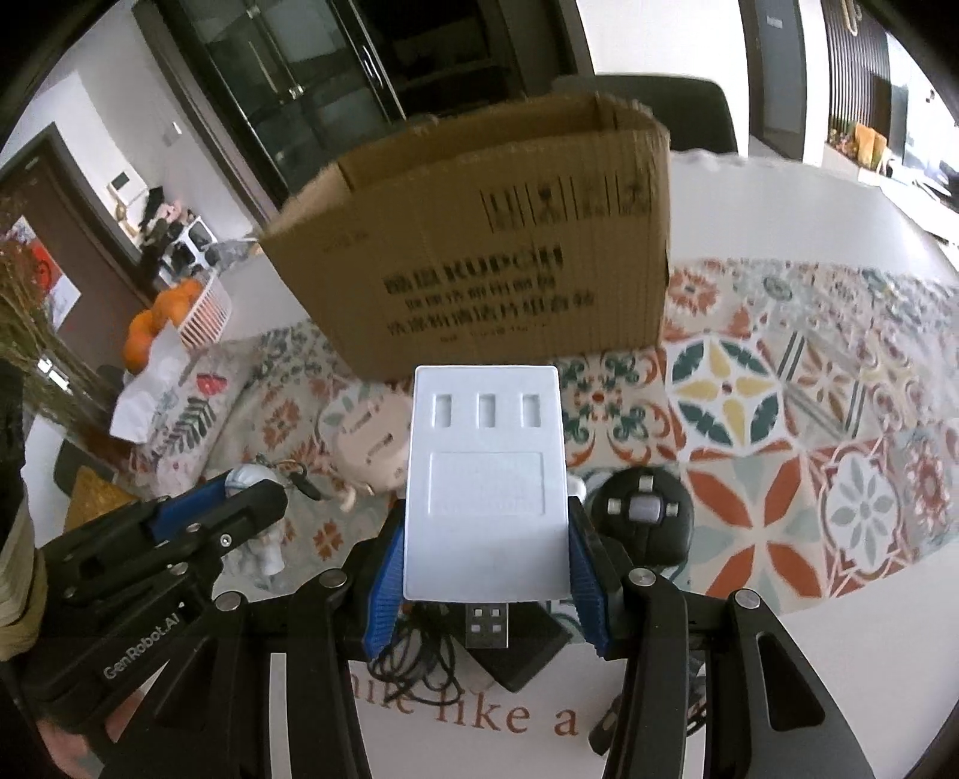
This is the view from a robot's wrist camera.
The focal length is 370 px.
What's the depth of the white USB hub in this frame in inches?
4
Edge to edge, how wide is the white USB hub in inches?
2
